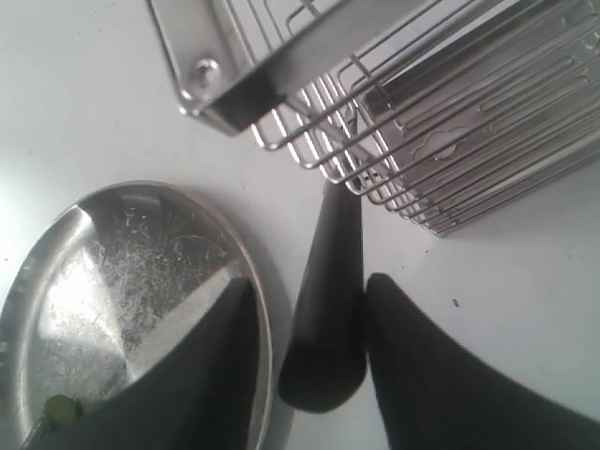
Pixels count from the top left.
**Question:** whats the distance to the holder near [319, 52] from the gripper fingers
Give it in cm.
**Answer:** It's 6.9 cm.

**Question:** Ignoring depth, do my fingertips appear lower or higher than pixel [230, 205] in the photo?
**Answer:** The fingertips are lower in the photo.

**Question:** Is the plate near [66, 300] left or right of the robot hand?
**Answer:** From what I can see, left.

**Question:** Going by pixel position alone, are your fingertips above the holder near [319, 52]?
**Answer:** No.

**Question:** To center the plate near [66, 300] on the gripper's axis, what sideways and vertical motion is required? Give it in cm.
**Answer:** You'd move 18.7 cm left and 13.3 cm down.

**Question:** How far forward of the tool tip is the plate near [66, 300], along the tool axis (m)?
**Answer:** 0.232 m in the pointing direction.

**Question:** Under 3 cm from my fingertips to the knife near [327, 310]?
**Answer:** Yes

